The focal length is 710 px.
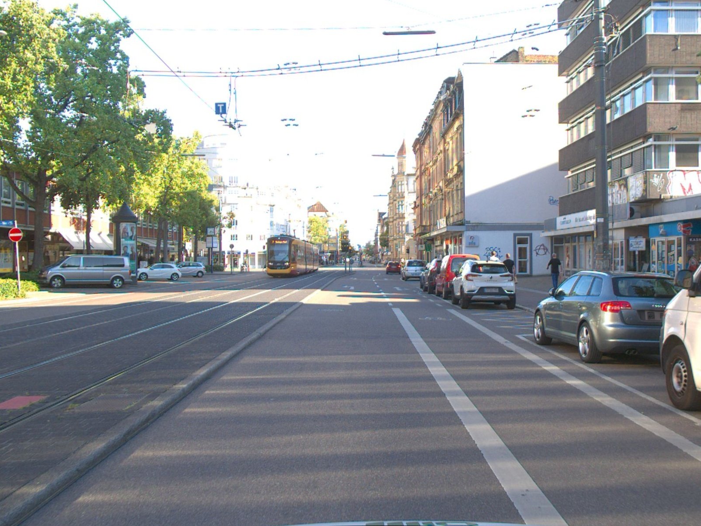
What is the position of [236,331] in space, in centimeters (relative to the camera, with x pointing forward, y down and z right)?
(1471, 133, -234)

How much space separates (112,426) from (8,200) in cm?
5109

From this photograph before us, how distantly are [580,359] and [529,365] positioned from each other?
1320 millimetres

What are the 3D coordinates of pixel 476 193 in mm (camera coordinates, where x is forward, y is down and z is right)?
(53705, -5028, 9660)

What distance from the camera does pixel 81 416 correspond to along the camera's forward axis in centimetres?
671

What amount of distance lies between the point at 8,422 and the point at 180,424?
146cm

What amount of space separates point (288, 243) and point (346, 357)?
164ft

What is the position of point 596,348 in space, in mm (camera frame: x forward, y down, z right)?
(10689, 1244, 3763)

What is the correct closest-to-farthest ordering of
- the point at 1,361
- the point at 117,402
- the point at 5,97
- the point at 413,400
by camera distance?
the point at 117,402
the point at 413,400
the point at 1,361
the point at 5,97

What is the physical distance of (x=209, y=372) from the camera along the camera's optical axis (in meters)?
9.42

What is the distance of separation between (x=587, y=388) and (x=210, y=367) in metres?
4.96

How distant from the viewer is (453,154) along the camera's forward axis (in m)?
60.3

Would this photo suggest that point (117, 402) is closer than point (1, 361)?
Yes

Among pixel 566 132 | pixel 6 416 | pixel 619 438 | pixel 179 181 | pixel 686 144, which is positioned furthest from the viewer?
pixel 179 181

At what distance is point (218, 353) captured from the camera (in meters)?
11.1

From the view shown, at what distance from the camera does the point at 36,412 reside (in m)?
6.96

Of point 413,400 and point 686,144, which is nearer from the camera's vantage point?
point 413,400

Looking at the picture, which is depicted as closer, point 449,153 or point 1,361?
point 1,361

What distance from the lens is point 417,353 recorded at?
462 inches

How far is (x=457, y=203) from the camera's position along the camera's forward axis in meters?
58.3

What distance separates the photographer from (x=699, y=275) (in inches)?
288

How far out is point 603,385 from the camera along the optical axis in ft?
29.3

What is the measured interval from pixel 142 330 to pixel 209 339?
2575mm
